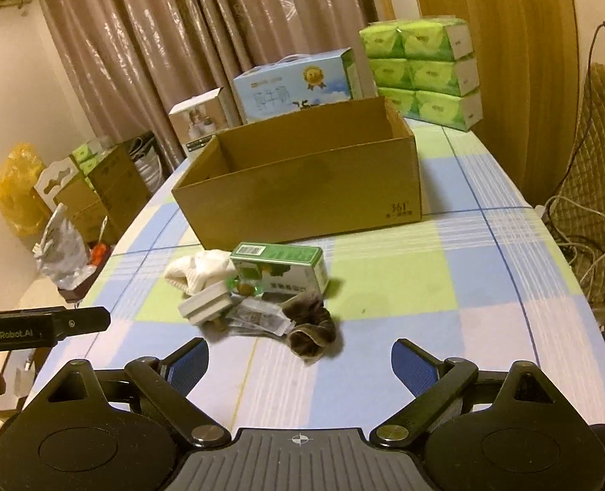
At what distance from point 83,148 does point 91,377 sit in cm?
167.2

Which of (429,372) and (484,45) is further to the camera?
(484,45)

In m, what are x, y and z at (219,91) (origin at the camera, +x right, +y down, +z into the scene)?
(-0.202, -0.384, 0.694)

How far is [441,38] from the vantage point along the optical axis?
0.477 m

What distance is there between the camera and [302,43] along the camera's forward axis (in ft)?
4.228

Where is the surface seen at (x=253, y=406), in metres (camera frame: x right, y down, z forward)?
(-0.047, 0.155, 0.275)

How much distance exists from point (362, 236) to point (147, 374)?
1.244 feet

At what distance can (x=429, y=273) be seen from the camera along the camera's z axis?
0.347 meters

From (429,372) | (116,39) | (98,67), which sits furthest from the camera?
(98,67)

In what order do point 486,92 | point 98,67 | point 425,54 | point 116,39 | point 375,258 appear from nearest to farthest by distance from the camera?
point 375,258 → point 425,54 → point 486,92 → point 116,39 → point 98,67

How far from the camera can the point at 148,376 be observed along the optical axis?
74mm

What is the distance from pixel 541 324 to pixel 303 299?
252 millimetres

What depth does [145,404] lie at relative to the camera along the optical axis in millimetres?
67

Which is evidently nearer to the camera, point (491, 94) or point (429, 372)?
point (429, 372)

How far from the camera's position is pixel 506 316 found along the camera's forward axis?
0.271 metres

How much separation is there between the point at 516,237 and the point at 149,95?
1.797 meters

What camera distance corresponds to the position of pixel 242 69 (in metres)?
1.411

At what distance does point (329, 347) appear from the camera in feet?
1.013

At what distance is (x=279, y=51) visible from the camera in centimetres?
136.5

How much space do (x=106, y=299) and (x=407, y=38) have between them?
795 millimetres

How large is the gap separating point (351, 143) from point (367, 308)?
0.343 metres

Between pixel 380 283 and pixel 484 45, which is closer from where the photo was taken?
pixel 380 283

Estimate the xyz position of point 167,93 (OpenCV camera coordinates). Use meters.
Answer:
(-0.741, -0.857, 1.489)
